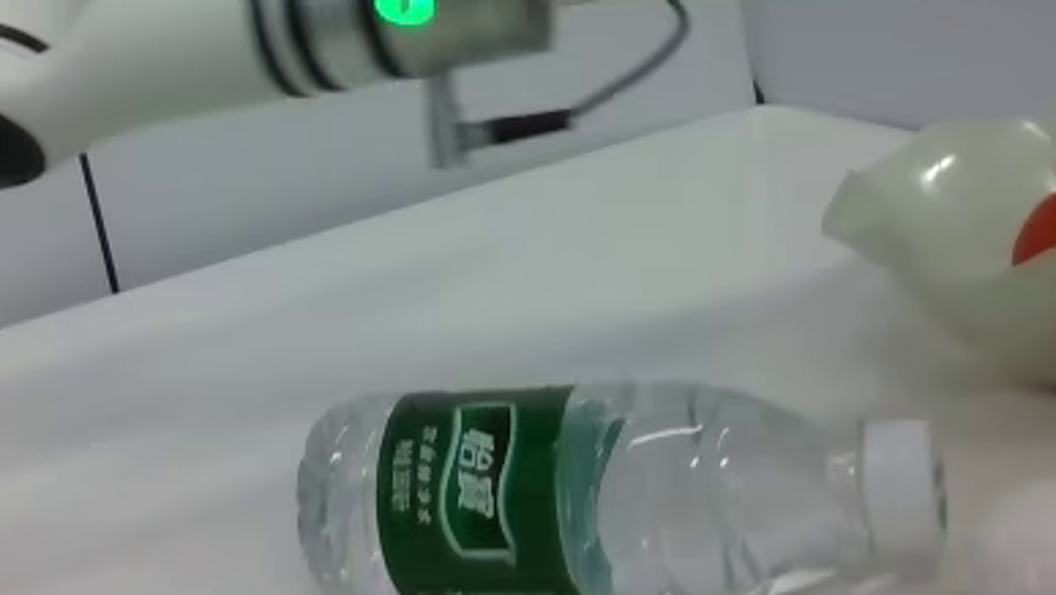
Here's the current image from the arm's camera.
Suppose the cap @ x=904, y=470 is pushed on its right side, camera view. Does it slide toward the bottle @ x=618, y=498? Yes.
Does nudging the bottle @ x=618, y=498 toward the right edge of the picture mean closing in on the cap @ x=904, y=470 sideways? Yes.
